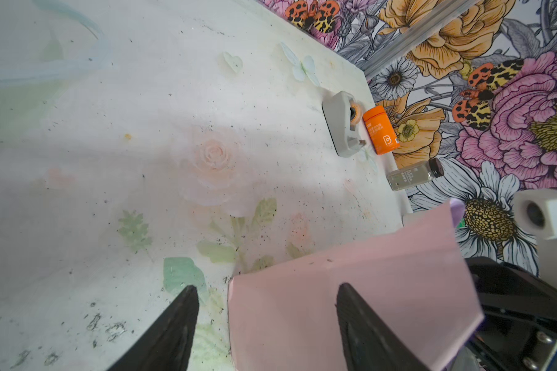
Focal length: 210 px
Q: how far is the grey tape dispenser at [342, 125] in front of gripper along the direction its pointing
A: 35.1 centimetres.
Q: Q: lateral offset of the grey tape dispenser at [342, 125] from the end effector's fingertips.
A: 15.1 centimetres to the right.
